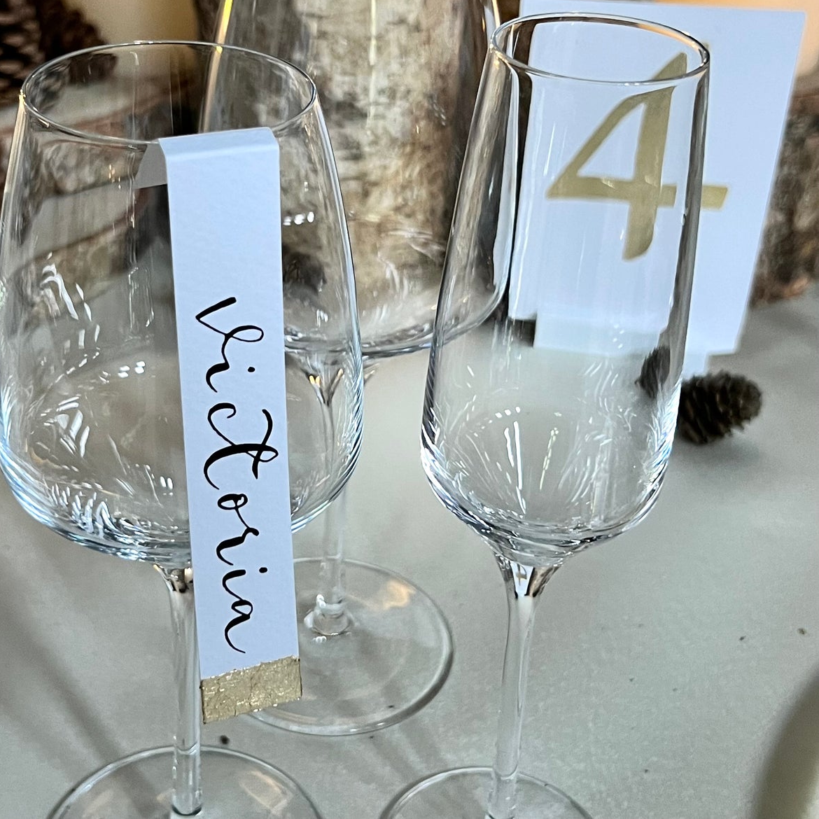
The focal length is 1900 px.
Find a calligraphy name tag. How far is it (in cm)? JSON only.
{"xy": [232, 416], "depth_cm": 41.4}
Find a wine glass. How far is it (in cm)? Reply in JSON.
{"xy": [398, 211], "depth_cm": 51.9}
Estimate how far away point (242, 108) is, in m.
0.453
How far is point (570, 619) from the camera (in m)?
0.560
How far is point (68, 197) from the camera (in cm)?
42.1
